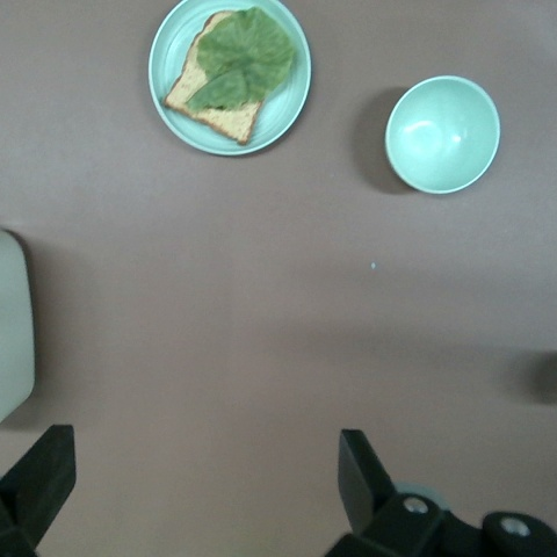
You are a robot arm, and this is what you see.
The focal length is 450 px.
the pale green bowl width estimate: 5.2in
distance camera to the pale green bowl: 22.5in
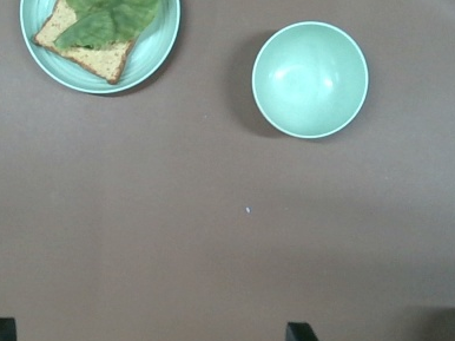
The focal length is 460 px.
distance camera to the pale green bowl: 22.5in
